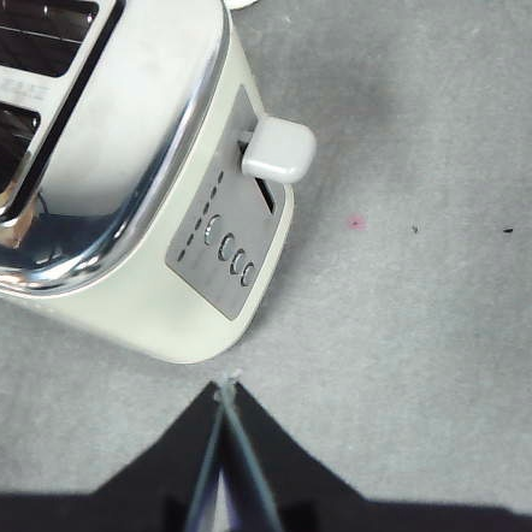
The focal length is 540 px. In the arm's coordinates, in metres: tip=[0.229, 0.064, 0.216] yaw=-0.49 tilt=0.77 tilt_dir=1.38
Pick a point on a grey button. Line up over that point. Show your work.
Grey button: at (238, 264)
Going straight down, the gripper lands at: (325, 452)
Error right in the picture ≈ -0.031 m
Error up in the picture ≈ 0.088 m
Picture right, in the arm's axes = (cos(yaw), sin(yaw)) = (cos(-0.49), sin(-0.49)) = (0.882, -0.471)
Picture up, in the arm's axes = (-sin(yaw), cos(yaw)) = (0.471, 0.882)
Move = error right × picture right + error up × picture up = -0.031 × (0.882, -0.471) + 0.088 × (0.471, 0.882) = (0.014, 0.092) m
New position = tip + move = (0.229, 0.064) + (0.014, 0.092) = (0.243, 0.156) m
Distance to move = √(0.014² + 0.092²) = 0.093 m
Lined up already (within 0.02 m)? 0.093 ≥ 0.02, so no
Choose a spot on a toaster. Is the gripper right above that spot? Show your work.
Toaster: at (101, 179)
Going straight down, the gripper lands at: (325, 452)
Error right in the picture ≈ -0.057 m
Error up in the picture ≈ 0.083 m
Picture right, in the arm's axes = (cos(yaw), sin(yaw)) = (cos(-0.49), sin(-0.49)) = (0.882, -0.471)
Picture up, in the arm's axes = (-sin(yaw), cos(yaw)) = (0.471, 0.882)
Move = error right × picture right + error up × picture up = -0.057 × (0.882, -0.471) + 0.083 × (0.471, 0.882) = (-0.011, 0.100) m
New position = tip + move = (0.229, 0.064) + (-0.011, 0.100) = (0.218, 0.164) m
Distance to move = √((-0.011)² + 0.100²) = 0.101 m
Lined up (within 0.02 m)? 0.101 ≥ 0.02, so no
